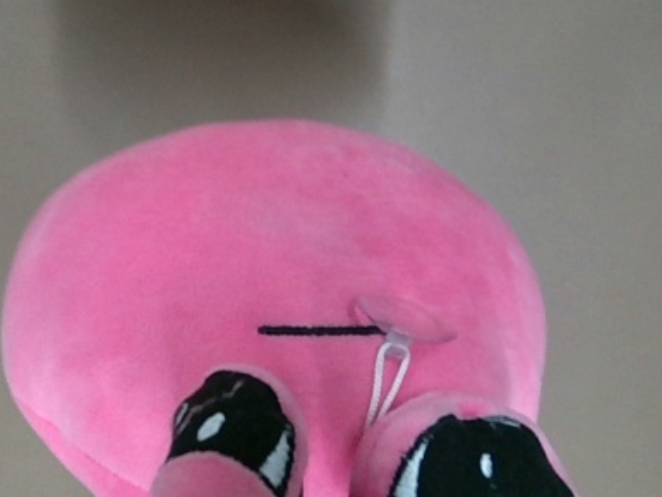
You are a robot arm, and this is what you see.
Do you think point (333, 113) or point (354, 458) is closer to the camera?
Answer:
point (354, 458)
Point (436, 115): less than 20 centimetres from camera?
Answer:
no
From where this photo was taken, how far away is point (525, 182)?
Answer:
~48.8 centimetres
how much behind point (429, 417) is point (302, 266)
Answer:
~4.8 centimetres
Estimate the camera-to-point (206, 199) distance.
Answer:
~22.7 centimetres
